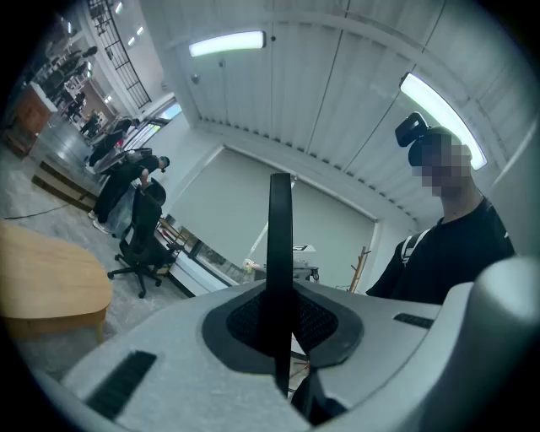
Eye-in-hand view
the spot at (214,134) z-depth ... 2.3 metres.
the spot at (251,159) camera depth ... 2.3 metres.
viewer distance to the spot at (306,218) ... 2.0 metres.
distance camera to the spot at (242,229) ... 1.9 metres.
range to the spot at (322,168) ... 2.0 metres.
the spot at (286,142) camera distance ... 2.0 metres.
